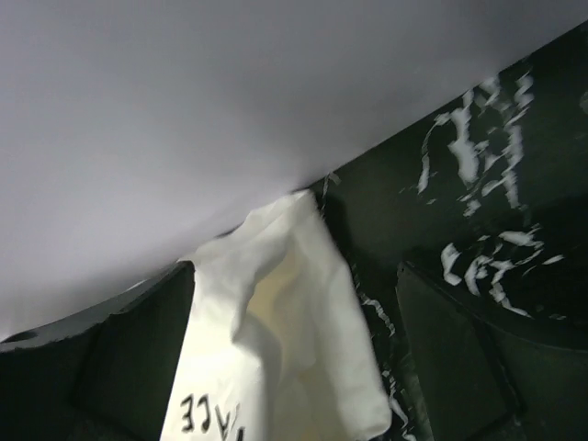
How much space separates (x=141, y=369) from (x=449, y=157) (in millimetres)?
170

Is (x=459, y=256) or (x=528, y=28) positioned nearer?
(x=528, y=28)

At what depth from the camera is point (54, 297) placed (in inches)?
13.93

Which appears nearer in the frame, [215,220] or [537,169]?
[537,169]

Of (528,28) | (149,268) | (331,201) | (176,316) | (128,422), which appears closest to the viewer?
(128,422)

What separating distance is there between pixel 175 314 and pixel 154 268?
9.78 inches

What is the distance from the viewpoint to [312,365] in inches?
9.49

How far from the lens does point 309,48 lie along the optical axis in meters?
0.13

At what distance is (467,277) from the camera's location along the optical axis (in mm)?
181

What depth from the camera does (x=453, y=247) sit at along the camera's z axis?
0.610ft

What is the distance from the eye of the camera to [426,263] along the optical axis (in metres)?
0.20

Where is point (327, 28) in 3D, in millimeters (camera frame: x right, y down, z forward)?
(10, -66, 121)

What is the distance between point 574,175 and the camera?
0.15 meters

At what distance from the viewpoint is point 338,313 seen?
8.87 inches

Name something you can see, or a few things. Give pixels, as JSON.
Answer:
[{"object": "white shirt", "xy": [276, 340]}]

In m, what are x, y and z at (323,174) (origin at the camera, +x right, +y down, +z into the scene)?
(0.017, -0.034, 0.240)

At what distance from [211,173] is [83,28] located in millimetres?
105

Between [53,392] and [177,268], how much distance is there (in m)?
0.07
